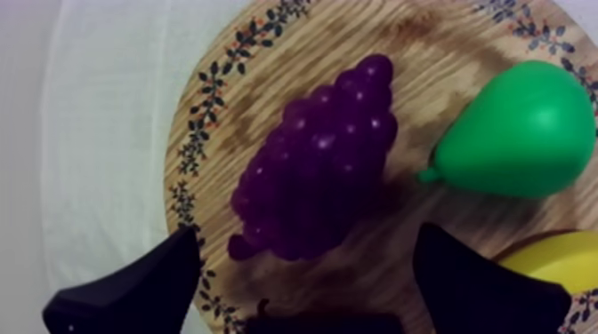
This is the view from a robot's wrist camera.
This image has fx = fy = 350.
Q: Looking at this picture, how long is the grapes? Round it.
A: 12 centimeters
Q: Camera distance of the grapes? Round it.
A: 16 centimeters
Q: what's the real distance the board near column 428, row 54 to the grapes near column 316, row 160
Round it.
A: 10 centimeters
Q: What's the actual width across the grapes? Round it.
A: 6 centimeters
Q: What depth does the camera see the board at? Round it.
A: 18 centimeters
